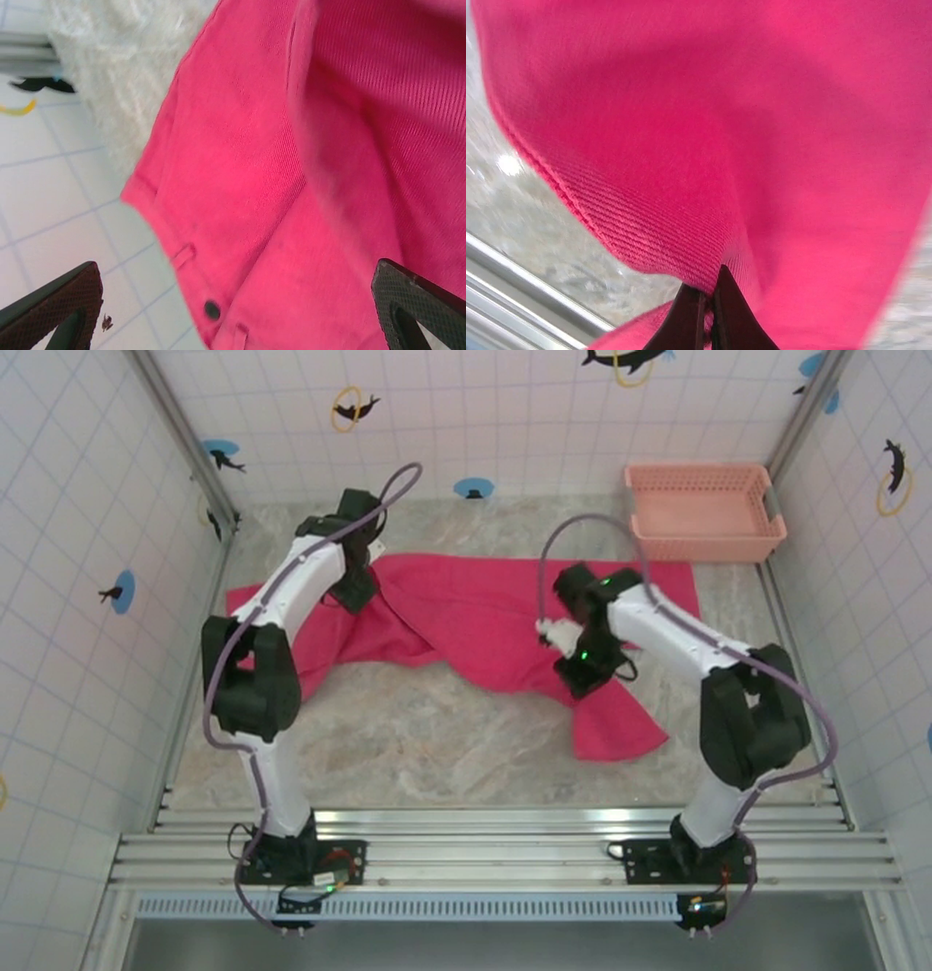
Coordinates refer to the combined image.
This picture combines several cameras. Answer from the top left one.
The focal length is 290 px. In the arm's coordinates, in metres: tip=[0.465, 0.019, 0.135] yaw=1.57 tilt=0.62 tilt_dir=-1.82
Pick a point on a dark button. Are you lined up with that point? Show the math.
Dark button: at (212, 310)
Going straight down, the gripper lands at: (340, 178)
Offset right in the picture ≈ -0.116 m
Offset up in the picture ≈ -0.172 m
Picture right, in the arm's axes = (cos(yaw), sin(yaw)) = (cos(1.57), sin(1.57)) = (0.001, 1.000)
Picture up, in the arm's axes = (-sin(yaw), cos(yaw)) = (-1.000, 0.001)
Move = offset right × picture right + offset up × picture up = -0.116 × (0.001, 1.000) + (-0.172) × (-1.000, 0.001) = (0.172, -0.116) m
Goal = tip + move = (0.465, 0.019) + (0.172, -0.116) = (0.637, -0.097) m
Distance to move = √(0.172² + (-0.116)²) = 0.207 m
Lined up (within 0.02 m)? 0.207 ≥ 0.02, so no
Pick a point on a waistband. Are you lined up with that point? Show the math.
Waistband: at (197, 282)
Going straight down, the gripper lands at: (340, 178)
Offset right in the picture ≈ -0.141 m
Offset up in the picture ≈ -0.151 m
Picture right, in the arm's axes = (cos(yaw), sin(yaw)) = (cos(1.57), sin(1.57)) = (0.001, 1.000)
Picture up, in the arm's axes = (-sin(yaw), cos(yaw)) = (-1.000, 0.001)
Move = offset right × picture right + offset up × picture up = -0.141 × (0.001, 1.000) + (-0.151) × (-1.000, 0.001) = (0.151, -0.141) m
Goal = tip + move = (0.465, 0.019) + (0.151, -0.141) = (0.616, -0.122) m
Distance to move = √(0.151² + (-0.141)²) = 0.207 m
Lined up (within 0.02 m)? 0.207 ≥ 0.02, so no
